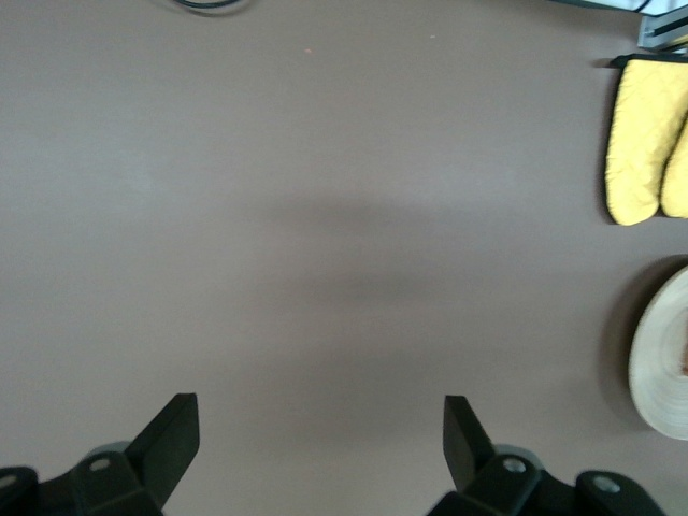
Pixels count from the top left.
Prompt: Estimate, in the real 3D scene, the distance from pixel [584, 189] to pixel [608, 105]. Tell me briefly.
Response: About 4.8 inches apart.

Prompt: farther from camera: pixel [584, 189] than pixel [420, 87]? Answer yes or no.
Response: yes

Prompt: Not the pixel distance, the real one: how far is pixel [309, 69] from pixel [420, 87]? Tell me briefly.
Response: 5.5 inches or so.

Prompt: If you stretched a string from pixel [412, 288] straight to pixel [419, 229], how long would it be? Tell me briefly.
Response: Around 3.1 inches.

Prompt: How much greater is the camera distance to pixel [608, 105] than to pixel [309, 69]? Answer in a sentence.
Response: Pixel [608, 105] is farther by 4.1 inches.

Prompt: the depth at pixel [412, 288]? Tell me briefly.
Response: 21.9 inches or so.

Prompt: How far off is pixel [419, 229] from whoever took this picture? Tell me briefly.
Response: Close to 21.4 inches.

